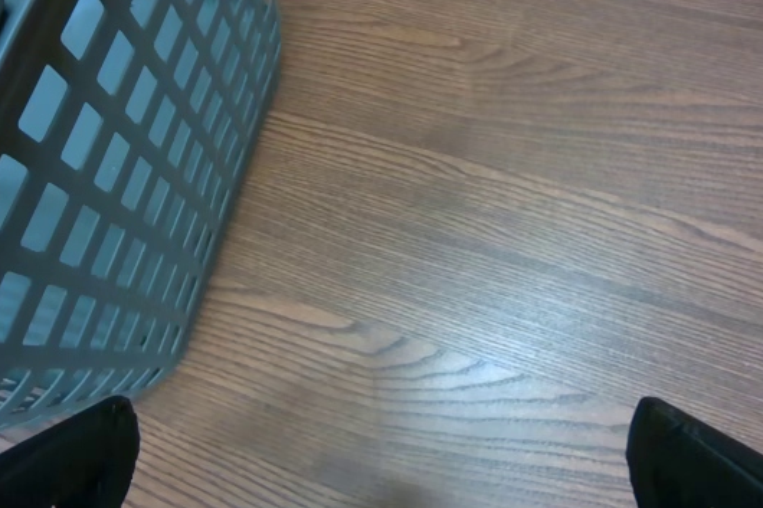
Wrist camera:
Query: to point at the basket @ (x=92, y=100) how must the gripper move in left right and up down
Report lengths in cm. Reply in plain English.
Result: The end effector points straight at the basket after shifting 11 cm to the left and 5 cm up.
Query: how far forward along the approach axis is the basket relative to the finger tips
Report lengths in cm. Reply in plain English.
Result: Along the tool axis, the basket sits beyond the tool tip by 12 cm.
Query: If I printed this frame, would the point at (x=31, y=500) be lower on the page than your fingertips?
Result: Yes.
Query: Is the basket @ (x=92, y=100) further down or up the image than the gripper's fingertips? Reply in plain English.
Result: The basket @ (x=92, y=100) is further up in the image.
